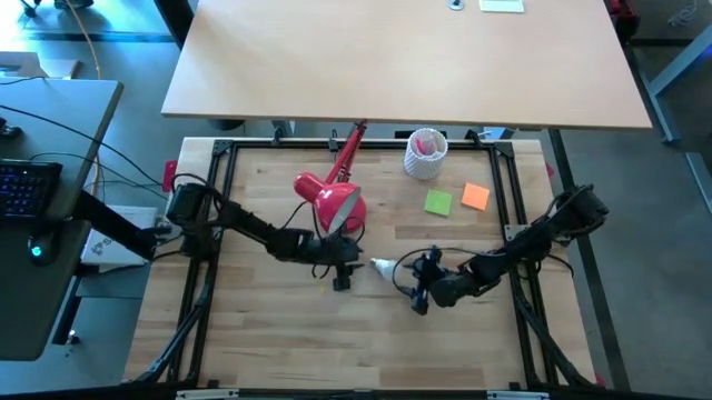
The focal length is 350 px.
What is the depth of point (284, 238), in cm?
82.8
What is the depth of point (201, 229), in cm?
70.2
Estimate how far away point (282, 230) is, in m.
0.83
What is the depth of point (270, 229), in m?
0.80
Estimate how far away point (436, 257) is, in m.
0.94
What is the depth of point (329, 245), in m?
0.83
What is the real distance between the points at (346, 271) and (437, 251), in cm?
25.0
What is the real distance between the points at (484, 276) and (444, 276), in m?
0.10
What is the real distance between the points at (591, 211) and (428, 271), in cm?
36.7
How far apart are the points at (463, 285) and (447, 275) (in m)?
0.09
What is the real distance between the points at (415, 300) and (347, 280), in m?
0.18
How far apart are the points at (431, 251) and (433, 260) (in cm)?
2.8
